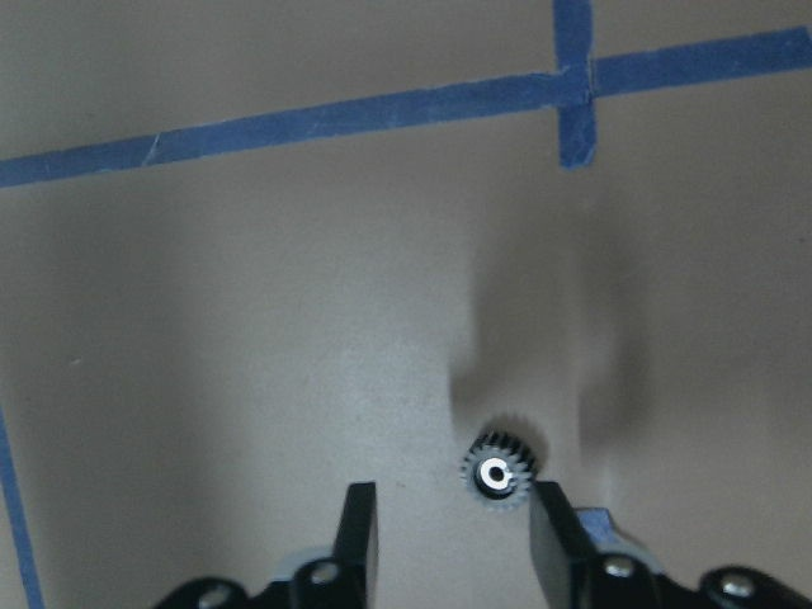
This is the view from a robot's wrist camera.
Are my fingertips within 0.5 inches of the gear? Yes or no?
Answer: No.
